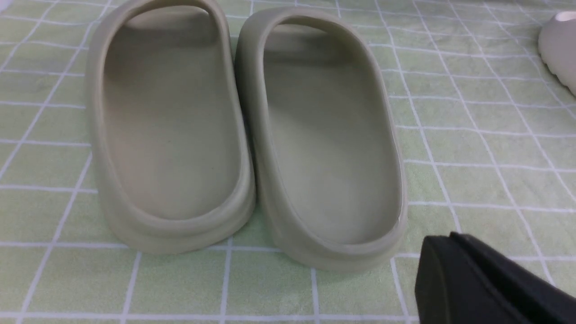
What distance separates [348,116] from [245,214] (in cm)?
10.7

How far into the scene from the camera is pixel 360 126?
0.907 feet

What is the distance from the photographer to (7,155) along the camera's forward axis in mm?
260

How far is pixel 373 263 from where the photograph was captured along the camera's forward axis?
0.216 m

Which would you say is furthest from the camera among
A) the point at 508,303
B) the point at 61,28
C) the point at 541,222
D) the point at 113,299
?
the point at 61,28

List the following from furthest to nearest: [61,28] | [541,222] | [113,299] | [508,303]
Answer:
[61,28] → [541,222] → [113,299] → [508,303]

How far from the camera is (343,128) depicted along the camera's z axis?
279 mm

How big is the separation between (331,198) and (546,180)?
0.175 metres

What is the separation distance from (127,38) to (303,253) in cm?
20.7

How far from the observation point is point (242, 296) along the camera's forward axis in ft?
0.694

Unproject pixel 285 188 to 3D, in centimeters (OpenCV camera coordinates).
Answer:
(-0.2, 1.2, 21.9)

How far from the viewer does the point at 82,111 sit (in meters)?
0.295

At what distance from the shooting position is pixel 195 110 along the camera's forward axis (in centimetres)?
27.3

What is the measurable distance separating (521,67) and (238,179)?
1.095 feet

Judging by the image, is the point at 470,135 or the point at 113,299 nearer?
the point at 113,299

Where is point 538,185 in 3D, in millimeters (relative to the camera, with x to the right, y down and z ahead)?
(180, 13, 296)

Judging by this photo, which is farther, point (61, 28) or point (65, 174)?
point (61, 28)

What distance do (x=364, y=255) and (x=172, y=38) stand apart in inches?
8.56

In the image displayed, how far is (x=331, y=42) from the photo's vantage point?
0.299 metres

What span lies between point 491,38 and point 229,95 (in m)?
0.334

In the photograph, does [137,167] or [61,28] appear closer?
[137,167]

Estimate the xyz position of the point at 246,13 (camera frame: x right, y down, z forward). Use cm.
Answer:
(-4.5, -15.7, 41.8)

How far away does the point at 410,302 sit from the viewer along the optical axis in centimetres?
22.0
